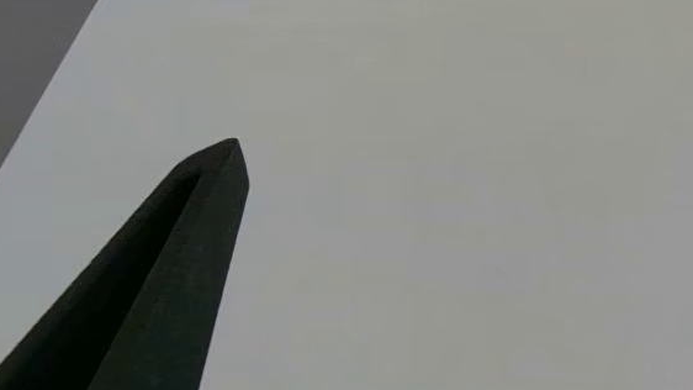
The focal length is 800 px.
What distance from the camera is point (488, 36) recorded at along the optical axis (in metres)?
0.446

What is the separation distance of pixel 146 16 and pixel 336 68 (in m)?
0.130

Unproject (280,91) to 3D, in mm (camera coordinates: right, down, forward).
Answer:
(-33, -55, 438)

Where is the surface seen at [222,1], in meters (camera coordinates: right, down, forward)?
(-0.072, -0.117, 0.502)

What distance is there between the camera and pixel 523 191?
36.4 centimetres

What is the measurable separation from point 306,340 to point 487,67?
18.6 centimetres

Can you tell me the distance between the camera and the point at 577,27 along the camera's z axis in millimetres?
441

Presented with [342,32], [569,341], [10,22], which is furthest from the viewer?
[10,22]

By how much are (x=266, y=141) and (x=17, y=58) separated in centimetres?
69.7

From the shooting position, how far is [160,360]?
91 mm

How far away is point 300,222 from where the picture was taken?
0.372 metres

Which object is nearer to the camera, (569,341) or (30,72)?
(569,341)

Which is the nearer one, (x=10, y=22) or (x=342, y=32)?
(x=342, y=32)

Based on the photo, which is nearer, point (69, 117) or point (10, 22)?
point (69, 117)

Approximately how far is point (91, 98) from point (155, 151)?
62 millimetres

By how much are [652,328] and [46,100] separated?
1.101ft

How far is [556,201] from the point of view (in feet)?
1.171

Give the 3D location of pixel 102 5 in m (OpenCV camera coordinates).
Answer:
(-0.143, -0.115, 0.515)

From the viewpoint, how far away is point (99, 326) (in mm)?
94

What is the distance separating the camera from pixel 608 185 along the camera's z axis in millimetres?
358

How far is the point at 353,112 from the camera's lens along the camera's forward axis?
417mm

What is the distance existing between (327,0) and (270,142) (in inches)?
4.81

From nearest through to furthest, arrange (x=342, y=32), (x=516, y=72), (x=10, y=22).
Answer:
(x=516, y=72)
(x=342, y=32)
(x=10, y=22)
